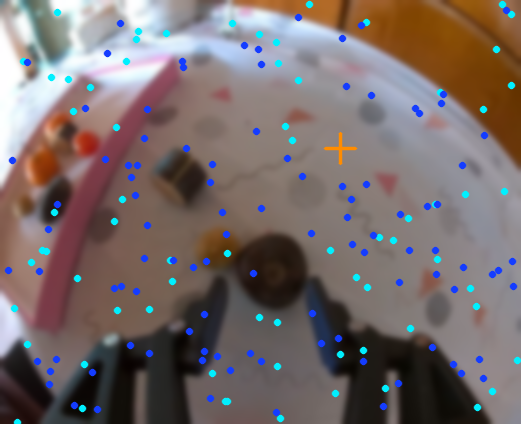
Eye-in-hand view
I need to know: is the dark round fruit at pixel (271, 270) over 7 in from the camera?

no

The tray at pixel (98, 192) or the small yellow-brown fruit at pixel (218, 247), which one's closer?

small yellow-brown fruit

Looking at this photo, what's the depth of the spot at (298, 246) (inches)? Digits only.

5.3

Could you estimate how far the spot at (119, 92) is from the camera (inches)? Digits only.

8.9

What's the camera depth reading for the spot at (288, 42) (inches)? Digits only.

10.7

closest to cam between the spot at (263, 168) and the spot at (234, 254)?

spot at (234, 254)

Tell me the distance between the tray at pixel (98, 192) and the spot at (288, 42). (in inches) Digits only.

12.6

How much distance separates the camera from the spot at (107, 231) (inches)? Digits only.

5.9

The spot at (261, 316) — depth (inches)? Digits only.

5.2

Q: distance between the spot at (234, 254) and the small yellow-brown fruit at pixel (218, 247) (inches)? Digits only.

0.4

